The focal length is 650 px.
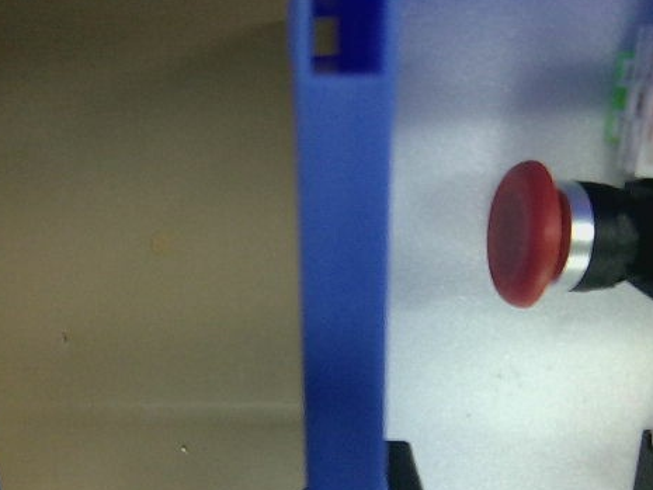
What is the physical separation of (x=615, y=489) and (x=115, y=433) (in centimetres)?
22.7

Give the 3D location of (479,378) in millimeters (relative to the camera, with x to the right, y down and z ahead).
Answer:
(66, 57, 279)

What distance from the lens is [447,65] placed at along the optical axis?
0.252 m

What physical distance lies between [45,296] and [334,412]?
22.8 centimetres

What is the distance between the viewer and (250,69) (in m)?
0.259

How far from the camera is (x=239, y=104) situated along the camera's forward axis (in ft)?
0.858

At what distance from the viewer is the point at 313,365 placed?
9.0 cm

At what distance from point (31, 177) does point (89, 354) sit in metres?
0.081

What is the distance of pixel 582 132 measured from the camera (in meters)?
0.254

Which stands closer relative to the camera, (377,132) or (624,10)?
(377,132)

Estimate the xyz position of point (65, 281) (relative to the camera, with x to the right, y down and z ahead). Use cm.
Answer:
(-11.5, 1.6, 28.1)

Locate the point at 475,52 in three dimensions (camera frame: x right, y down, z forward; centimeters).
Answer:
(5.6, -7.2, 25.0)

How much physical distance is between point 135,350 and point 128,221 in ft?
0.193

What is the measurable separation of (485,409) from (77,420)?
0.608 feet

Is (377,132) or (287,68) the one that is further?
(287,68)

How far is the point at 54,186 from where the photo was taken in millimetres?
272

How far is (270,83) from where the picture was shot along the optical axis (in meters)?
0.260

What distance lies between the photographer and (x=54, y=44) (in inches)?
10.20

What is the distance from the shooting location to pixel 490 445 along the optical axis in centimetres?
28.6

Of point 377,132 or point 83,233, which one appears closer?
point 377,132
